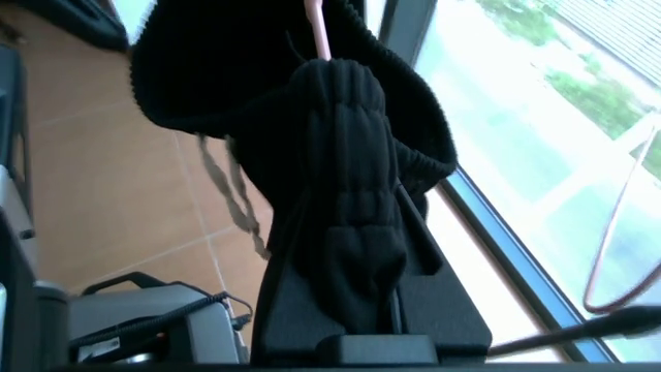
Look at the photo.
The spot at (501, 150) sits 117.8 cm from the camera.
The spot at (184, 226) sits 124.1 cm from the camera.
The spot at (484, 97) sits 115.3 cm from the camera.
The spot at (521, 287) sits 118.2 cm from the camera.
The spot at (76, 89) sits 155.1 cm from the camera.
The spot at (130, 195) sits 129.1 cm from the camera.
